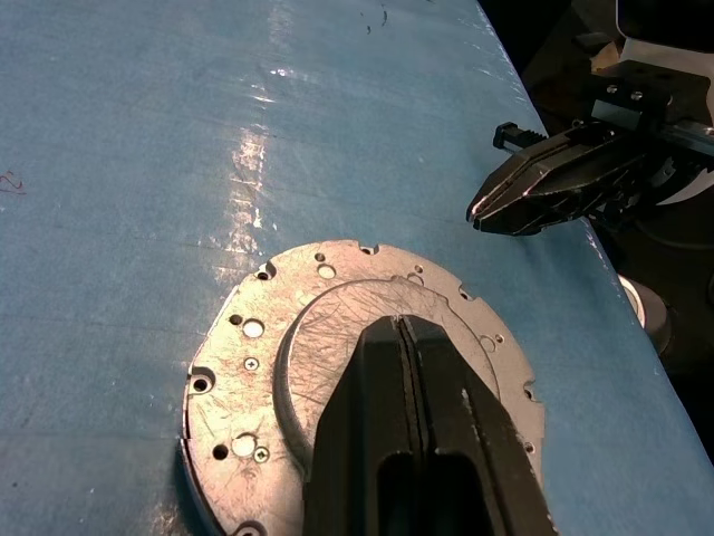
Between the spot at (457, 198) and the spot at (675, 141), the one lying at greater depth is the spot at (457, 198).
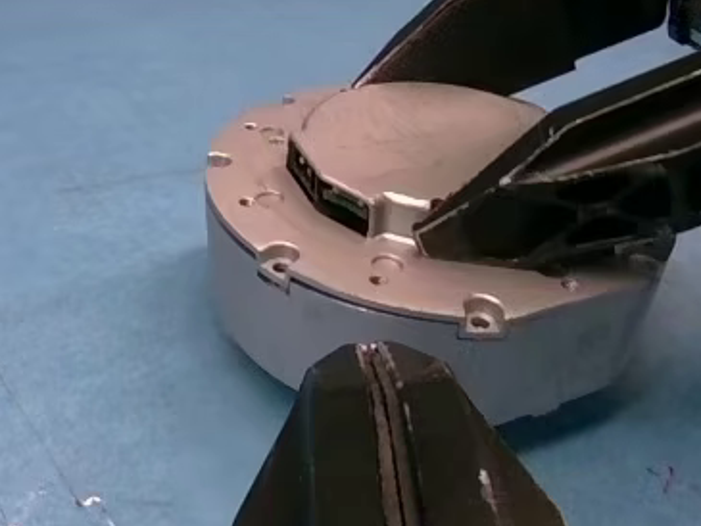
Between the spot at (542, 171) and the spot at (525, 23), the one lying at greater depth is the spot at (525, 23).
